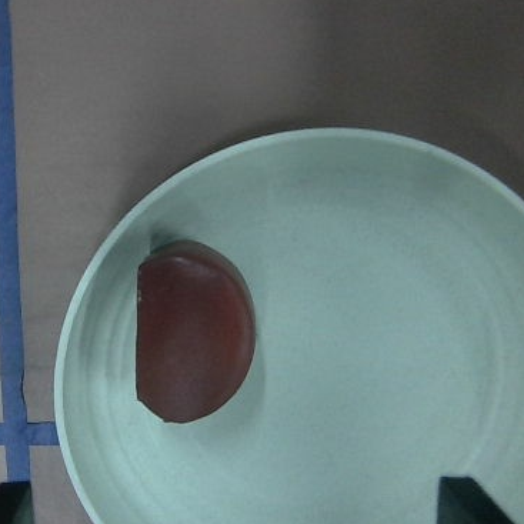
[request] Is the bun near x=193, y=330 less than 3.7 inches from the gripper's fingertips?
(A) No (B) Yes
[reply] (B)
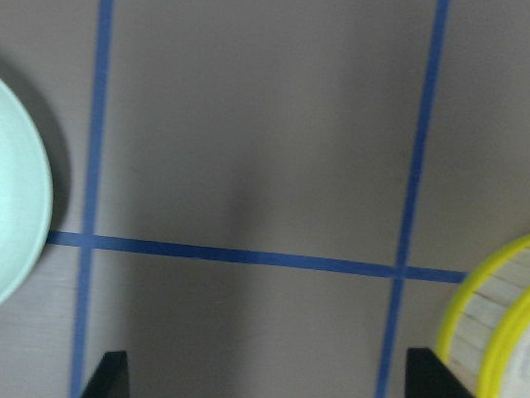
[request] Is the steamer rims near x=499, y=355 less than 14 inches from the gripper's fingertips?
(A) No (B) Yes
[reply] (B)
